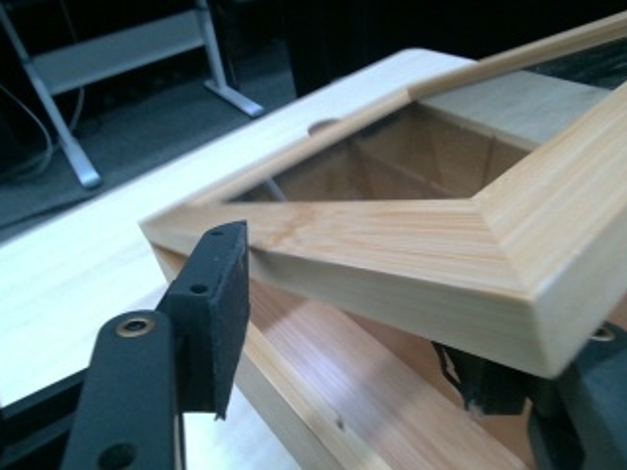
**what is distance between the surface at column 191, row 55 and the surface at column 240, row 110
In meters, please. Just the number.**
0.68

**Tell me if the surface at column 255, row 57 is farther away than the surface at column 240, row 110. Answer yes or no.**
Yes.

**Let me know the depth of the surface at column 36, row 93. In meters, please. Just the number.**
1.79

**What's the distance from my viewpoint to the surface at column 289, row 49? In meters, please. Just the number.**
1.71

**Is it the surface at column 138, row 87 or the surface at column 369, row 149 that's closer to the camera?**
surface at column 369, row 149

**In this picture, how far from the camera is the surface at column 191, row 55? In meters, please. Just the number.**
2.39

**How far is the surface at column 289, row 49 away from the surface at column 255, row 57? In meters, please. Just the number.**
0.89

